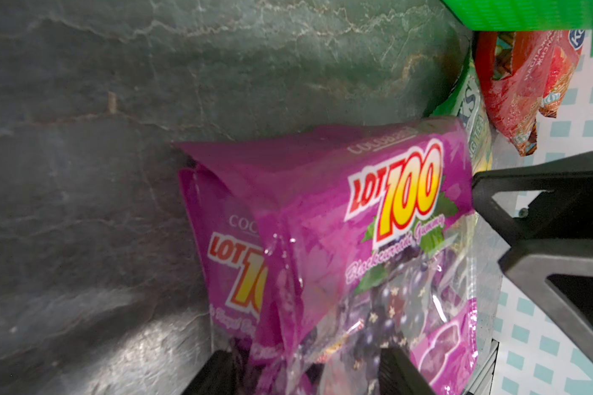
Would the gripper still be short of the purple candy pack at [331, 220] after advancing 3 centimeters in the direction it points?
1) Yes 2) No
2
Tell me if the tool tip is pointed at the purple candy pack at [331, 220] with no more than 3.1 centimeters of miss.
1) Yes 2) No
2
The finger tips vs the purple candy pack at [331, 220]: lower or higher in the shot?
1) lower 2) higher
1
